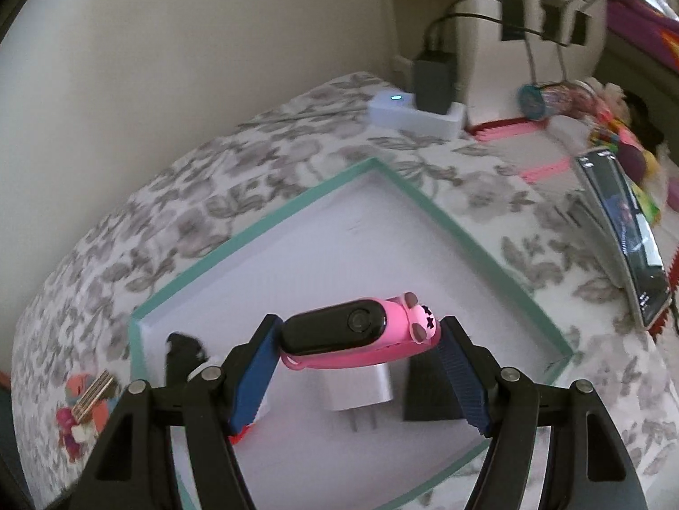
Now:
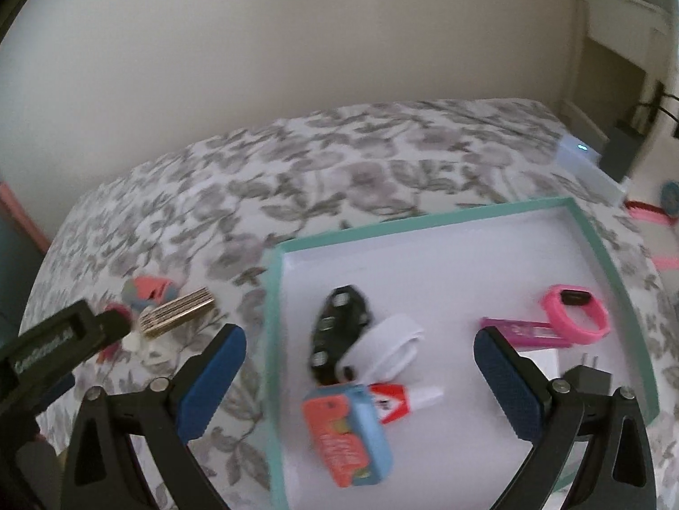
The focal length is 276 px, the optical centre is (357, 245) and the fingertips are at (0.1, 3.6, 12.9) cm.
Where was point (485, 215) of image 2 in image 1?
[284, 216]
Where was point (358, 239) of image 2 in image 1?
[181, 288]
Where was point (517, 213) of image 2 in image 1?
[318, 199]
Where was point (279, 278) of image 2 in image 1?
[140, 344]
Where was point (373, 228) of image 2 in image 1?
[189, 272]
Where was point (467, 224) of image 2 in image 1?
[271, 232]
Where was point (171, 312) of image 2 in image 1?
[89, 398]
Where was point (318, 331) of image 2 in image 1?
[165, 379]
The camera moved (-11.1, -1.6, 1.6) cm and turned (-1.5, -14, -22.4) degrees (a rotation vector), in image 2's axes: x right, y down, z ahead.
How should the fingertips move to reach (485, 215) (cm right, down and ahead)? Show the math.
In image 1: (284, 216)
Lens distortion: too large to triangulate
Depth by eye: about 22.8 cm
Right of the camera: about 11.4 cm
Down from the camera: about -2.7 cm
Offset = (right, down, depth) - fingertips = (11.4, -2.7, 22.8) - (0.1, 3.6, 12.9) = (11.3, -6.3, 9.9) cm
Would closing now pinch that exact spot? no
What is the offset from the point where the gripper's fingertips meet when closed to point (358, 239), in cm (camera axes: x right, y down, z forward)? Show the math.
In image 1: (181, 288)
Lens distortion: too large to triangulate
Depth by eye: about 23.5 cm
Right of the camera = (x - centre x) * depth / focal length = (358 - 357) * 23.5 / 276 = 0.1 cm
Down from the camera = (y - centre y) * depth / focal length = (239 - 245) * 23.5 / 276 = -0.5 cm
Offset = (right, down, depth) - fingertips = (0.1, -0.5, 23.5) - (0.1, 3.6, 12.9) = (0.0, -4.1, 10.6) cm
Would closing now pinch that exact spot? no
